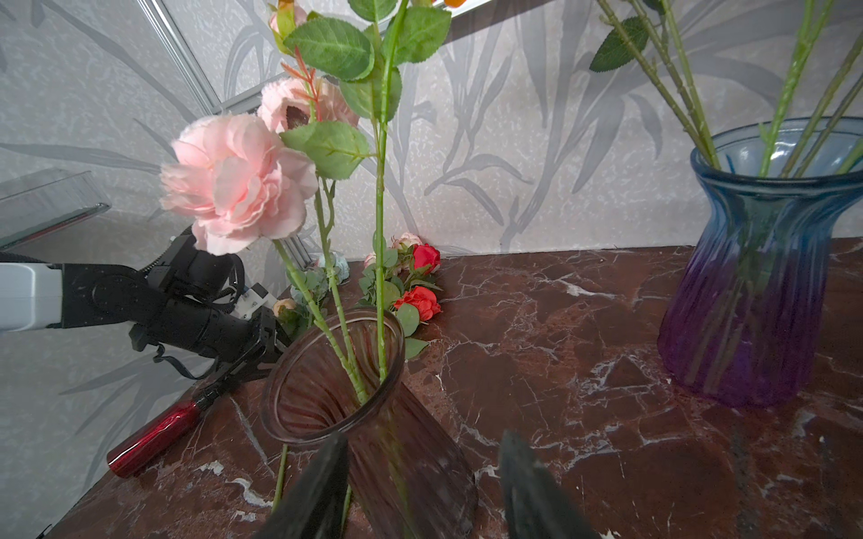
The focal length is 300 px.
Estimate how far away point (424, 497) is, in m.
0.24
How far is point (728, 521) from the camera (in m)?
0.24
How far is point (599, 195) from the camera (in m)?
0.51
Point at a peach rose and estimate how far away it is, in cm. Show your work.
Location: (241, 182)
Opposite edges: (195, 235), (276, 135)
Size in the image = √((276 - 195)² + (235 - 135)²) = 129 px
Physical size ≈ 6.8 cm
Depth = focal length · physical size / size in the image = 300 · 6.8 / 129 = 15.8 cm
